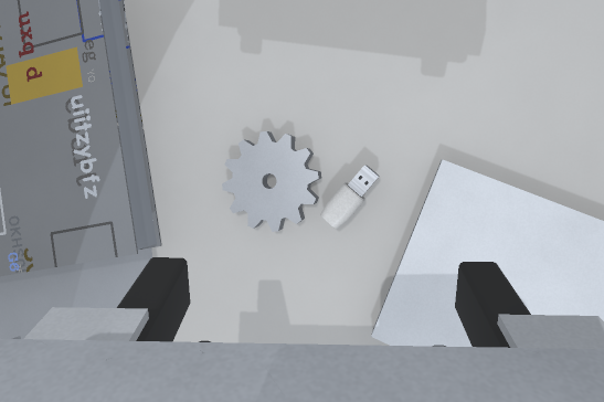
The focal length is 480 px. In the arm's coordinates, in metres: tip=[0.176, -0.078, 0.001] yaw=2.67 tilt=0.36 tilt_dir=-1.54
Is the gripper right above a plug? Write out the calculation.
Plug: pixel (349, 198)
Where the gripper would land: (359, 231)
Gap right in the picture: about -0.004 m
Gap up in the picture: about 0.016 m
Picture right, in the arm's axes = (cos(yaw), sin(yaw)) = (cos(2.67), sin(2.67)) = (-0.891, 0.454)
Picture up, in the arm's axes = (-sin(yaw), cos(yaw)) = (-0.454, -0.891)
Move = gap right * picture right + gap up * picture up = -0.004 * (-0.891, 0.454) + 0.016 * (-0.454, -0.891) = (-0.004, -0.016) m
Goal = tip + move = (0.176, -0.078) + (-0.004, -0.016) = (0.172, -0.094) m
Length of the move = sqrt((-0.004)^2 + (-0.016)^2) = 0.016 m
Lined up (within 0.02 m)? 0.016 < 0.02, so yes
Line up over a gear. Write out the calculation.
Gear: pixel (286, 186)
Where the gripper would land: (359, 231)
Gap right in the picture: about -0.033 m
Gap up in the picture: about 0.020 m
Picture right, in the arm's axes = (cos(yaw), sin(yaw)) = (cos(2.67), sin(2.67)) = (-0.891, 0.454)
Picture up, in the arm's axes = (-sin(yaw), cos(yaw)) = (-0.454, -0.891)
Move = gap right * picture right + gap up * picture up = -0.033 * (-0.891, 0.454) + 0.020 * (-0.454, -0.891) = (0.020, -0.033) m
Goal = tip + move = (0.176, -0.078) + (0.020, -0.033) = (0.196, -0.111) m
Length of the move = sqrt(0.020^2 + (-0.033)^2) = 0.039 m
Lined up already (within 0.02 m)? 0.039 >= 0.02, so no
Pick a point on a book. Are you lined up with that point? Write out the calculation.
Book: pixel (50, 133)
Where the gripper would land: (359, 231)
Gap right in the picture: about -0.145 m
Gap up in the picture: about 0.045 m
Picture right, in the arm's axes = (cos(yaw), sin(yaw)) = (cos(2.67), sin(2.67)) = (-0.891, 0.454)
Picture up, in the arm's axes = (-sin(yaw), cos(yaw)) = (-0.454, -0.891)
Move = gap right * picture right + gap up * picture up = -0.145 * (-0.891, 0.454) + 0.045 * (-0.454, -0.891) = (0.109, -0.106) m
Goal = tip + move = (0.176, -0.078) + (0.109, -0.106) = (0.285, -0.184) m
Length of the move = sqrt(0.109^2 + (-0.106)^2) = 0.152 m
Lined up (within 0.02 m)? 0.152 >= 0.02, so no
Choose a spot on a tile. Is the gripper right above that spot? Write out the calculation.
Tile: pixel (512, 235)
Where the gripper would land: (359, 231)
Gap right in the picture: about 0.064 m
Gap up in the picture: about 0.001 m
Picture right, in the arm's axes = (cos(yaw), sin(yaw)) = (cos(2.67), sin(2.67)) = (-0.891, 0.454)
Picture up, in the arm's axes = (-sin(yaw), cos(yaw)) = (-0.454, -0.891)
Move = gap right * picture right + gap up * picture up = 0.064 * (-0.891, 0.454) + 0.001 * (-0.454, -0.891) = (-0.057, 0.028) m
Goal = tip + move = (0.176, -0.078) + (-0.057, 0.028) = (0.119, -0.050) m
Length of the move = sqrt((-0.057)^2 + 0.028^2) = 0.064 m
Lined up (within 0.02 m)? 0.064 >= 0.02, so no
